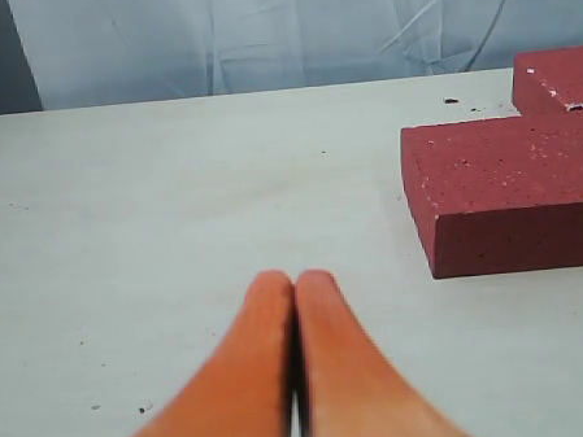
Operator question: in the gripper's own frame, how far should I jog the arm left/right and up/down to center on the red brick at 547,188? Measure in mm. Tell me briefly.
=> You'd move 160 millimetres right and 90 millimetres down.
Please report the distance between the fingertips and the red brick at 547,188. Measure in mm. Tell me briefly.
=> My estimate: 322 millimetres.
